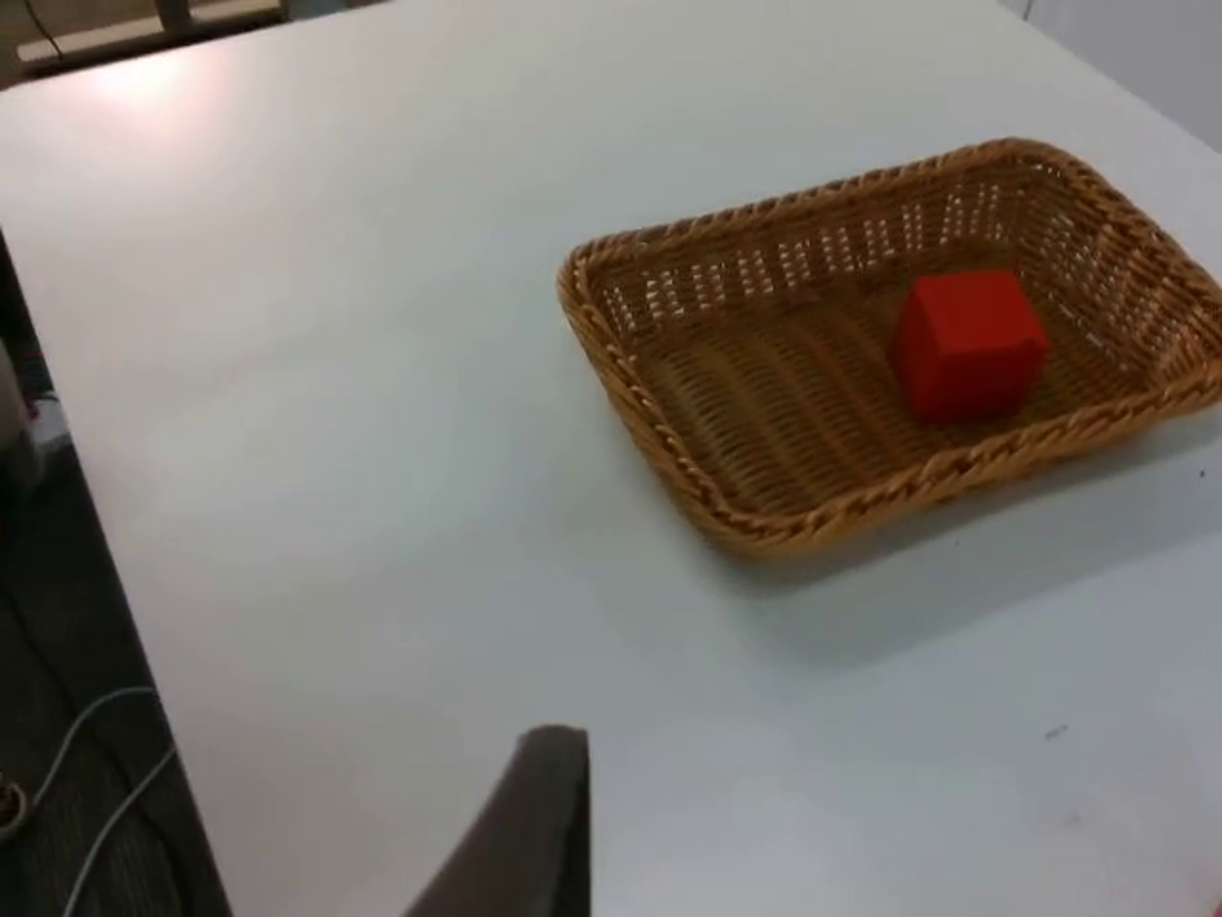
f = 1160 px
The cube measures 0.08 metres across.
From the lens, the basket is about 0.50 metres away.
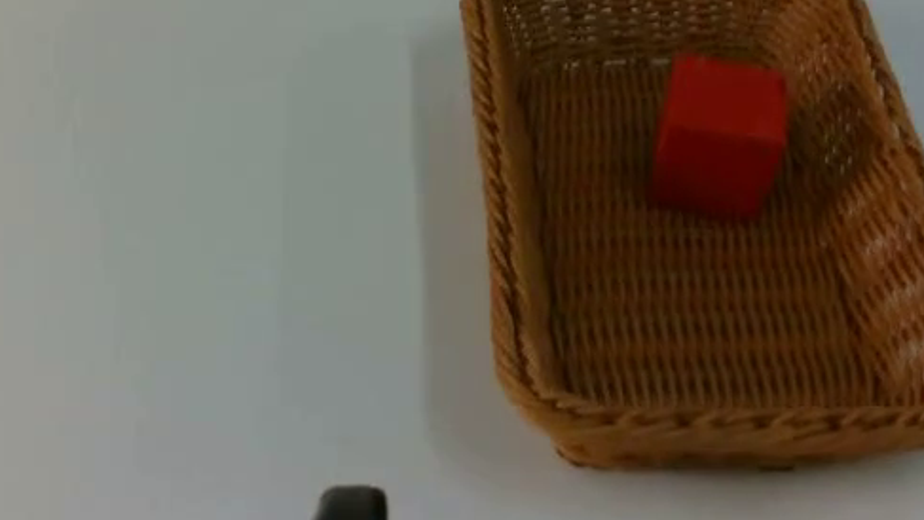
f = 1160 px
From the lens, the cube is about 0.50 metres away.
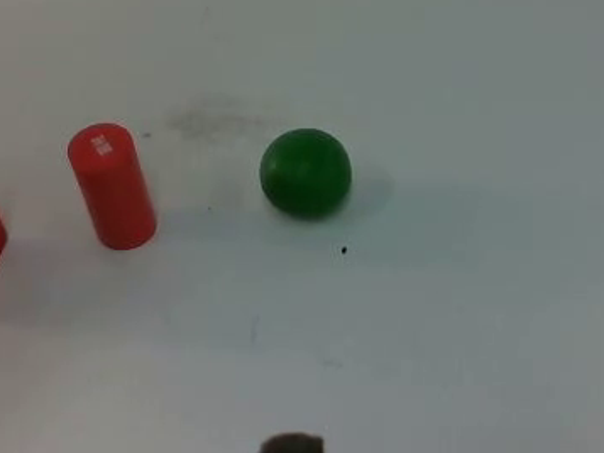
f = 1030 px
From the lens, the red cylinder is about 0.47 metres away.
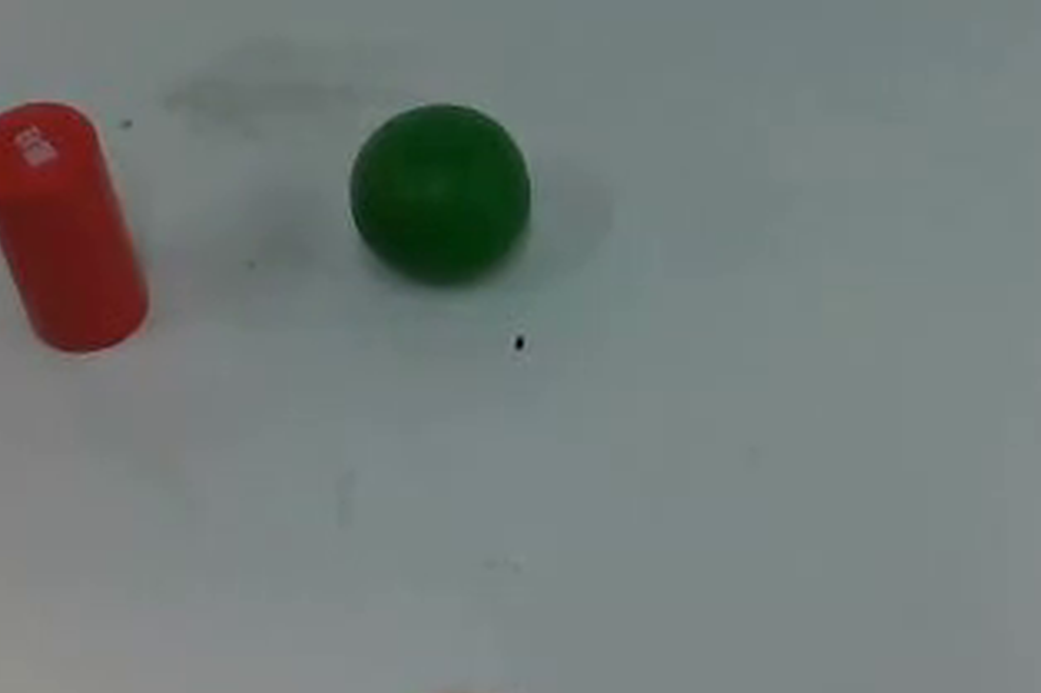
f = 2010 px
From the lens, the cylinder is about 0.46 metres away.
